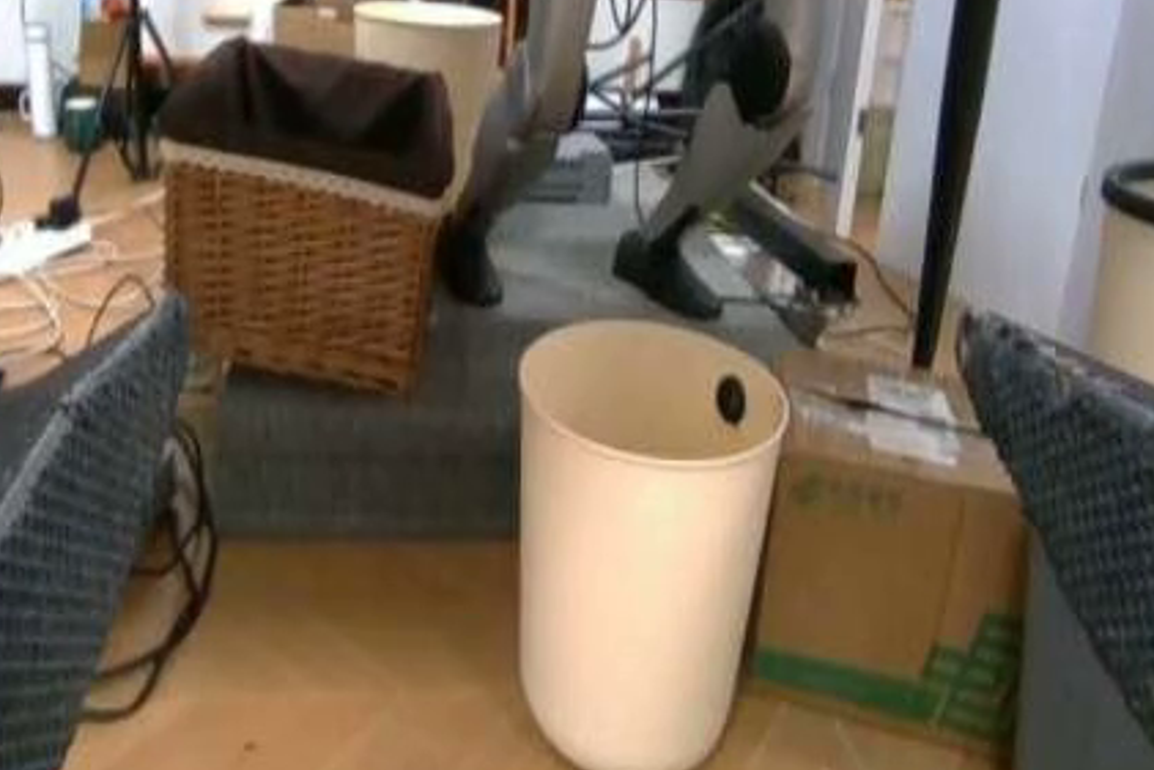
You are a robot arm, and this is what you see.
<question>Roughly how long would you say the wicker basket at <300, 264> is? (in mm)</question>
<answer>290</answer>
